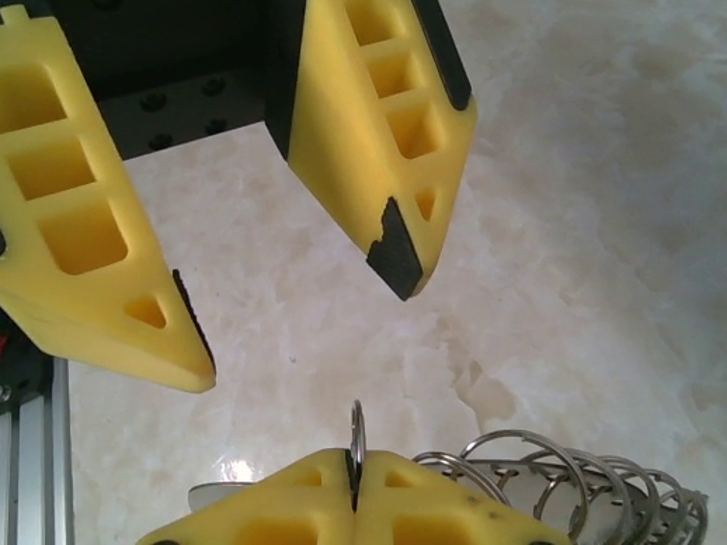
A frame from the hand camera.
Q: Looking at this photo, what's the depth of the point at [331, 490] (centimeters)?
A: 7.6
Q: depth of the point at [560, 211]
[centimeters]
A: 36.4
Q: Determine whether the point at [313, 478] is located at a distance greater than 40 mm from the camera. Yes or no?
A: yes
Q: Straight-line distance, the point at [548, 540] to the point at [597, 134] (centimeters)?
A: 37.4
